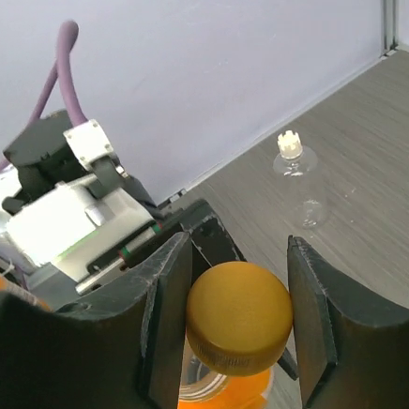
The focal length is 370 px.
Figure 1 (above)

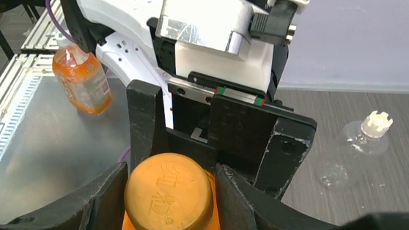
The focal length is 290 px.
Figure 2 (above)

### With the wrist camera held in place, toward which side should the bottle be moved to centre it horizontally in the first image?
left

